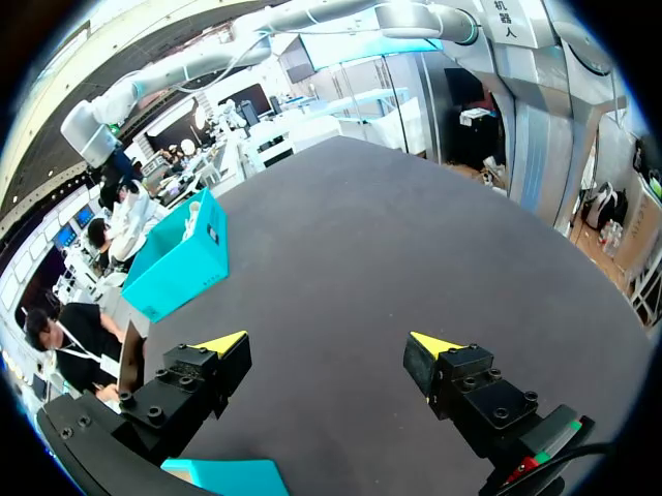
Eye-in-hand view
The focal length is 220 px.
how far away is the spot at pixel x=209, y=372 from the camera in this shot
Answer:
around 6.5 cm
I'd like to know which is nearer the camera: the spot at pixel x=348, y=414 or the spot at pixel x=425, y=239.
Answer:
the spot at pixel x=348, y=414
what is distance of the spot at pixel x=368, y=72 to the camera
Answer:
around 288.4 cm
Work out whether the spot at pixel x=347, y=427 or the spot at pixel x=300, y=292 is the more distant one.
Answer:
the spot at pixel x=300, y=292
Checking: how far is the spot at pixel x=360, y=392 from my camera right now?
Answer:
around 23.7 cm
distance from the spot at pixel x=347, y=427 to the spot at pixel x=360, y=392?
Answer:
around 5.2 cm
